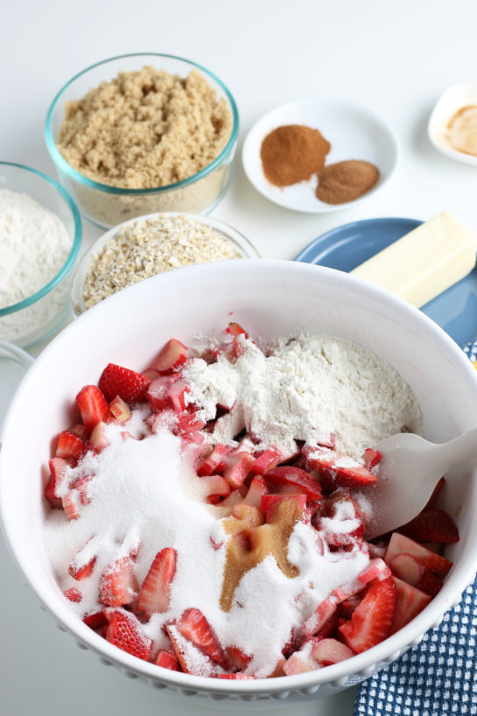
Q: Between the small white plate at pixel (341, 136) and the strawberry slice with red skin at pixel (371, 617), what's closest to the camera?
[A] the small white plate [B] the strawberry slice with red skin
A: B
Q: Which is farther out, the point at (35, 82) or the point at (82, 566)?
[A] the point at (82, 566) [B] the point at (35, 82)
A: B
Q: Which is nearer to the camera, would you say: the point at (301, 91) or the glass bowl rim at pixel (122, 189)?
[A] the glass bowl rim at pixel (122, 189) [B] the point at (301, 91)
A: A
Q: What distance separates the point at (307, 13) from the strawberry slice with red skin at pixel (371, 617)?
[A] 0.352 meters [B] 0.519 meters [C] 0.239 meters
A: B
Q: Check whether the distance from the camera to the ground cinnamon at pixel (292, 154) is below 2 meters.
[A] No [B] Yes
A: B
